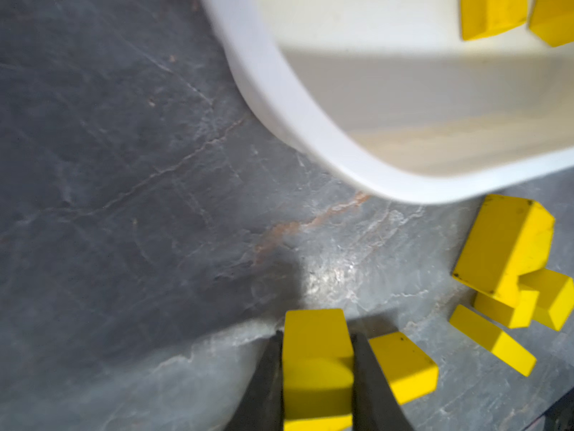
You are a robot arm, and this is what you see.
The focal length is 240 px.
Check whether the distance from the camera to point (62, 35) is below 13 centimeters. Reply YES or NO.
YES
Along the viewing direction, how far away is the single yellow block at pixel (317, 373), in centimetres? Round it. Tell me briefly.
The single yellow block at pixel (317, 373) has a depth from the camera of 8 centimeters.
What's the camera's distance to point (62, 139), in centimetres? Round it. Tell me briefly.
The z-distance from the camera to point (62, 139) is 8 centimeters.
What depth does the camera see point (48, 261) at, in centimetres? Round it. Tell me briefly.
From where the picture was taken, point (48, 261) is about 9 centimeters away.
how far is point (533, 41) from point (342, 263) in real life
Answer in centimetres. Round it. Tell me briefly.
Point (342, 263) and point (533, 41) sit about 18 centimeters from each other.
